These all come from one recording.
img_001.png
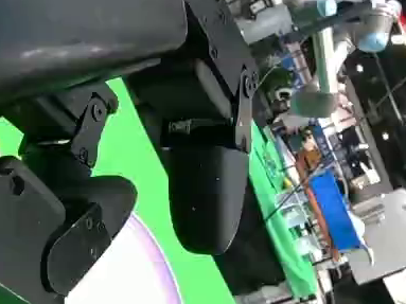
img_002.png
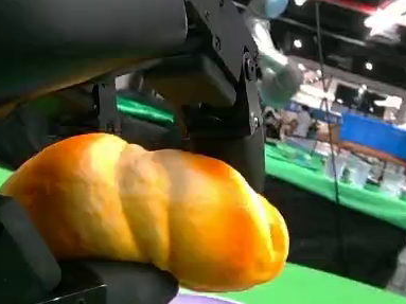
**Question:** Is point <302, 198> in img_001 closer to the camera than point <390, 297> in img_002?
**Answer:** no

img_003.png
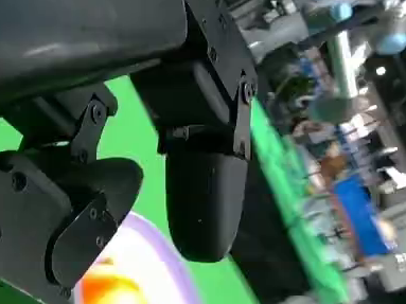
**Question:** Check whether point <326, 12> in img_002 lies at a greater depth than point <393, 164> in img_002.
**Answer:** yes

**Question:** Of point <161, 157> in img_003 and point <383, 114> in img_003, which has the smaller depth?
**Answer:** point <161, 157> in img_003

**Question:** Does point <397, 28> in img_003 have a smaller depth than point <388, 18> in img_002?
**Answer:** yes

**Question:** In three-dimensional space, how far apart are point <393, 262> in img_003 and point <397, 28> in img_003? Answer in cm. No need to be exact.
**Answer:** about 91 cm

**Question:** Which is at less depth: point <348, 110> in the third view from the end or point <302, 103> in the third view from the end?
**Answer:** point <302, 103> in the third view from the end

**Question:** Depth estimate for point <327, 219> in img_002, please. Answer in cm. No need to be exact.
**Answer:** about 95 cm

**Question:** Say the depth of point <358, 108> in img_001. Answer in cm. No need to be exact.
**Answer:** about 567 cm

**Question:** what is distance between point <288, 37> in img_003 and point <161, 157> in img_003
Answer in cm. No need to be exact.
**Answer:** about 119 cm

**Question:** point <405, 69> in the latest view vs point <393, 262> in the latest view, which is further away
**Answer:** point <405, 69> in the latest view

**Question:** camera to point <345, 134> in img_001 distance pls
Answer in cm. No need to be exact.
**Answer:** about 571 cm

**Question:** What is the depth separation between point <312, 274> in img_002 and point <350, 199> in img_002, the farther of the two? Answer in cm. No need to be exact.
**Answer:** about 40 cm

